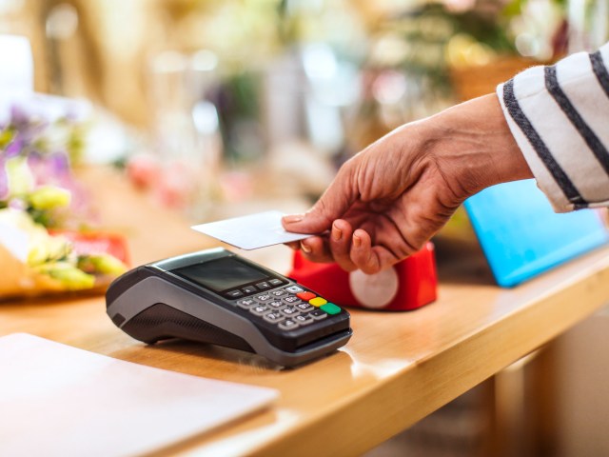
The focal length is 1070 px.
- distance from camera to the red plastic container (cm): 75.6
- distance from camera to the payment terminal (cm): 63.9
- distance from camera to the white credit card (cm): 70.6
- max dimension of the white credit card (cm): 7.9
